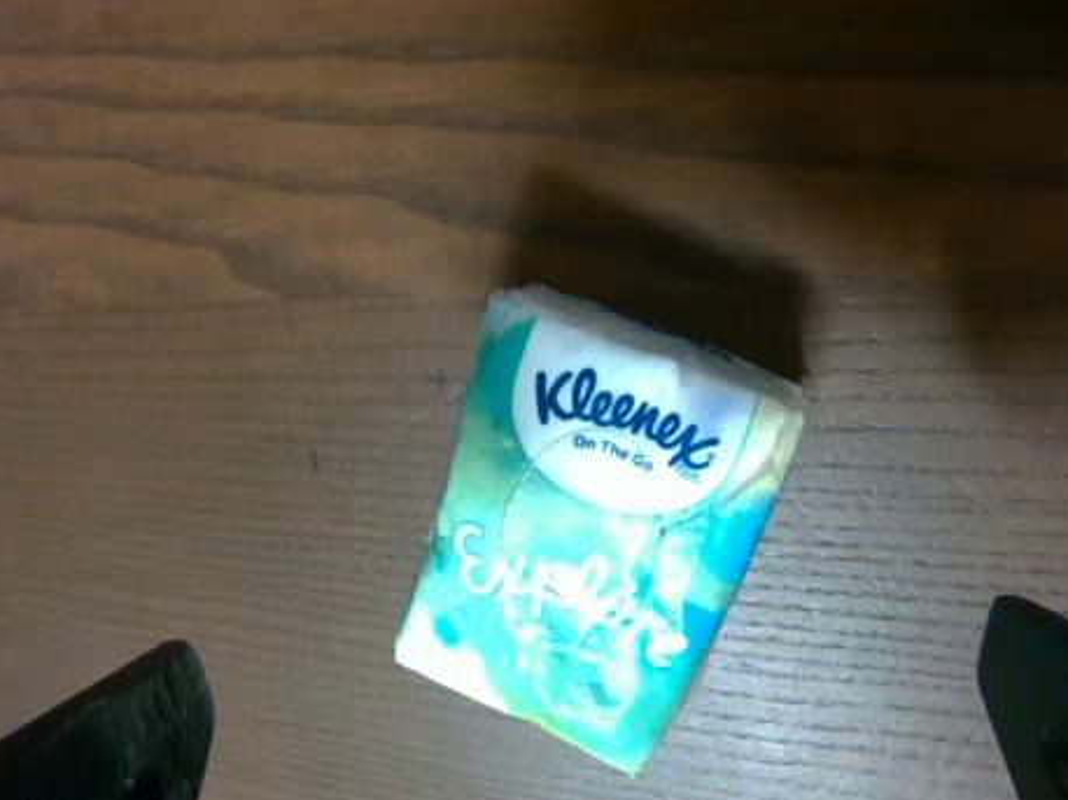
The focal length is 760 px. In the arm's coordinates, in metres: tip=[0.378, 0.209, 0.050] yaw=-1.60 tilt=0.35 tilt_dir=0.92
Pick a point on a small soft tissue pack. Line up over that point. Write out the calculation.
Small soft tissue pack: at (628, 430)
Where the gripper would land: (616, 602)
Error right in the picture ≈ 0.001 m
Error up in the picture ≈ 0.028 m
Picture right, in the arm's axes = (cos(yaw), sin(yaw)) = (cos(-1.60), sin(-1.60)) = (-0.029, -1.000)
Picture up, in the arm's axes = (-sin(yaw), cos(yaw)) = (1.000, -0.029)
Move = error right * picture right + error up * picture up = 0.001 * (-0.029, -1.000) + 0.028 * (1.000, -0.029) = (0.028, -0.002) m
Goal = tip + move = (0.378, 0.209) + (0.028, -0.002) = (0.406, 0.207) m
Length of the move = sqrt(0.028^2 + (-0.002)^2) = 0.028 m
Lined up already (within 0.02 m)? 0.028 >= 0.02, so no
